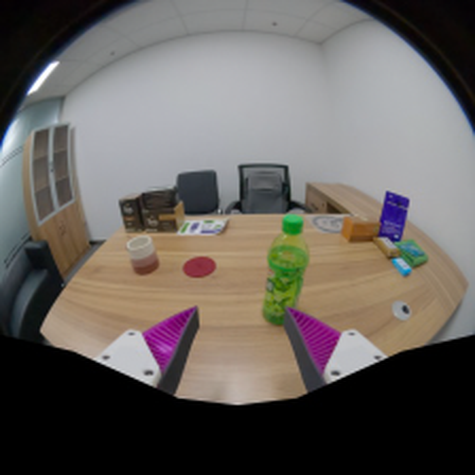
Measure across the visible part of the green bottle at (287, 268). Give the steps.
Actual size ~ 5.0 cm
Endpoints: (271, 268), (305, 270)
Apparent size = sqrt((305 - 271)**2 + (270 - 268)**2) = 34 px
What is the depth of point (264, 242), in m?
0.589
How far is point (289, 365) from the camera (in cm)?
23.6
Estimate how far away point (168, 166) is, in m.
1.734
